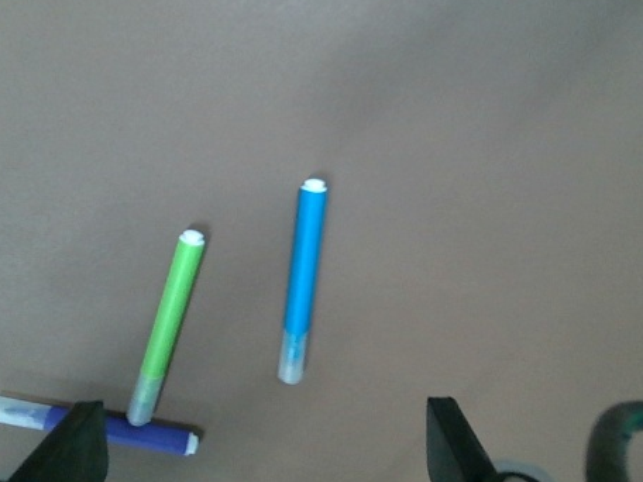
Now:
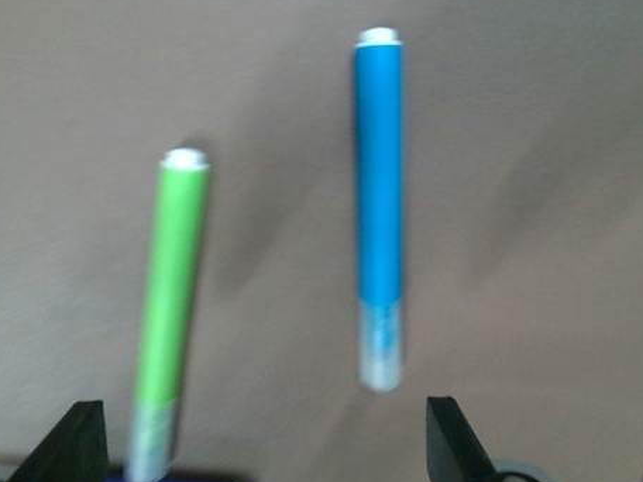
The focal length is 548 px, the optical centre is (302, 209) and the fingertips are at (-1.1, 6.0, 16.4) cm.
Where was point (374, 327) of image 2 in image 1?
[289, 346]
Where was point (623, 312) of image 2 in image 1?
[435, 353]
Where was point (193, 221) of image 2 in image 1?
[190, 275]
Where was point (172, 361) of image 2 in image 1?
[166, 352]
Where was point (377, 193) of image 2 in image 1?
[301, 272]
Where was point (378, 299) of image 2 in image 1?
[294, 330]
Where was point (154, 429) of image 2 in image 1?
[148, 392]
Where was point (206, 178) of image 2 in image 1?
[202, 249]
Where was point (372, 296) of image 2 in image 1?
[291, 328]
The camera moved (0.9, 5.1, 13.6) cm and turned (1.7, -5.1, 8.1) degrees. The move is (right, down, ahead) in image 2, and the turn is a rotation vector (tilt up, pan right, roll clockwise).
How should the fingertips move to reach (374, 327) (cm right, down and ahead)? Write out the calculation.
In image 1: (289, 346)
Lens distortion: small
With the camera's turn undone = (289, 346) rotated by (-1.7, 5.1, -8.1) degrees = (359, 361)
Disparity in y = 361 - 327 = 34 px
Pixels from centre = 361 - 209 = 152 px
Depth = (focal length * move down - pixels from centre * move ahead) / disparity = (548 * 5.1 - 152 * 13.6) / 34 = (2794.8 - 2067.2) / 34 = 727.6 / 34 = 21.4 cm
Right of the camera = (x - centre x) * depth / focal length = (374 - 302) * 21.4 / 548 = 2.8 cm
Down from the camera = (y - centre y) * depth / focal length = (327 - 209) * 21.4 / 548 = 4.6 cm
Offset = (right, down, depth) - fingertips = (2.8, 4.6, 21.4) - (-1.1, 6.0, 16.4) = (3.9, -1.4, 5.0) cm
Between the fingers? no
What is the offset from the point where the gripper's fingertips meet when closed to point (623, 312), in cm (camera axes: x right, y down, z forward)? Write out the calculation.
In image 1: (435, 353)
Lens distortion: small
With the camera's turn undone = (435, 353) rotated by (-1.7, 5.1, -8.1) degrees = (510, 350)
Disparity in x = 510 - 623 = -113 px
Pixels from centre = 510 - 302 = 208 px
Depth = (focal length * move right - pixels from centre * move ahead) / disparity = (548 * 0.9 - 208 * 13.6) / (-113) = (493.2 - 2828.8) / (-113) = -2335.6 / (-113) = 20.7 cm
Right of the camera ~ 12.3 cm
Down from the camera ~ 3.9 cm
Offset = (right, down, depth) - fingertips = (12.3, 3.9, 20.7) - (-1.1, 6.0, 16.4) = (13.4, -2.1, 4.3) cm
Between the fingers? no
